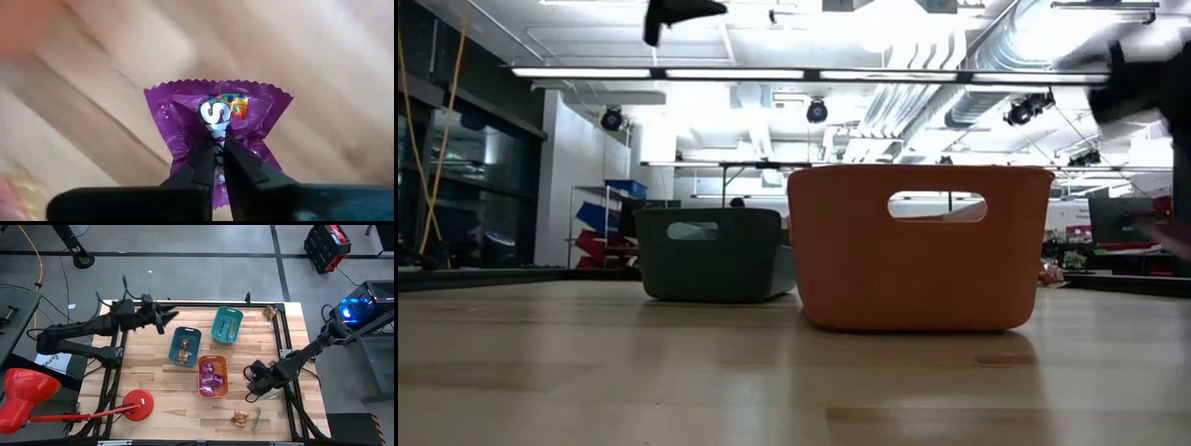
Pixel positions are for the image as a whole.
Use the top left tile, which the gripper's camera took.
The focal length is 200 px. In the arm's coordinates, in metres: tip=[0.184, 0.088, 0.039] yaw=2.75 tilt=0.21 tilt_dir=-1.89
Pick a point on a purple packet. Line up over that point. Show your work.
Purple packet: at (215, 123)
Where the gripper would land: (214, 122)
Error right in the picture ≈ -0.003 m
Error up in the picture ≈ 0.014 m
Picture right, in the arm's axes = (cos(yaw), sin(yaw)) = (cos(2.75), sin(2.75)) = (-0.924, 0.382)
Picture up, in the arm's axes = (-sin(yaw), cos(yaw)) = (-0.382, -0.924)
Move = error right × picture right + error up × picture up = -0.003 × (-0.924, 0.382) + 0.014 × (-0.382, -0.924) = (-0.003, -0.014) m
Target = tip + move = (0.184, 0.088) + (-0.003, -0.014) = (0.181, 0.074) m
Length of the move = √((-0.003)² + (-0.014)²) = 0.014 m
Lined up before moving (within 0.02 m)? 0.014 < 0.02, so yes
